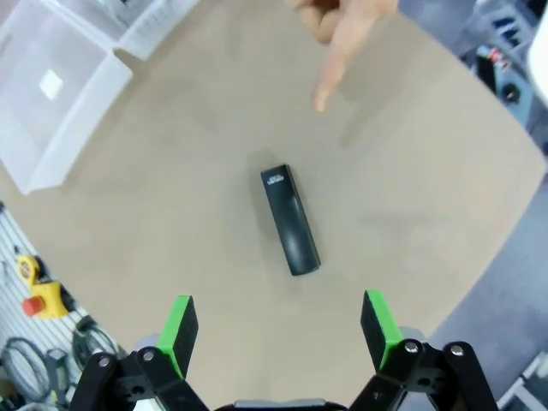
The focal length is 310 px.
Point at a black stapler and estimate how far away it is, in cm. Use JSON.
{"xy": [289, 220], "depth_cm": 29.9}
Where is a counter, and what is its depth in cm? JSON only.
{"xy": [171, 222], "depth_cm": 36.2}
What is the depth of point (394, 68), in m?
0.325
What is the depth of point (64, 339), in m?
0.543
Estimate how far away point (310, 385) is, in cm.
36.1
